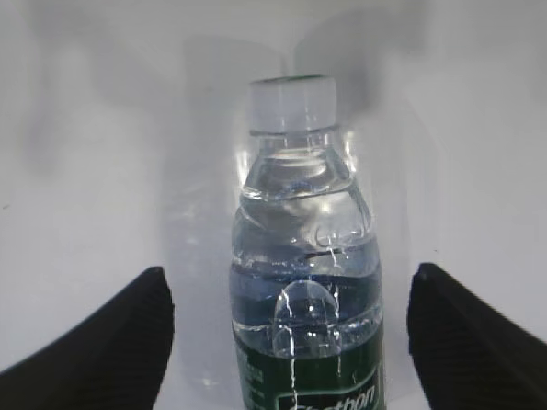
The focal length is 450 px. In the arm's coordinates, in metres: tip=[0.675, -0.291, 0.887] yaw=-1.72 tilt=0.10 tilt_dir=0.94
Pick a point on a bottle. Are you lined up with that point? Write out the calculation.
Bottle: at (308, 283)
Going straight down, the gripper lands at: (294, 221)
Gap right in the picture ≈ 0.006 m
Gap up in the picture ≈ -0.021 m
Picture right, in the arm's axes = (cos(yaw), sin(yaw)) = (cos(-1.72), sin(-1.72)) = (-0.149, -0.989)
Picture up, in the arm's axes = (-sin(yaw), cos(yaw)) = (0.989, -0.149)
Move = gap right × picture right + gap up × picture up = 0.006 × (-0.149, -0.989) + (-0.021) × (0.989, -0.149) = (-0.022, -0.003) m
Goal = tip + move = (0.675, -0.291) + (-0.022, -0.003) = (0.653, -0.294) m
Length of the move = √((-0.022)² + (-0.003)²) = 0.022 m
Lined up (within 0.02 m)? 0.022 ≥ 0.02, so no
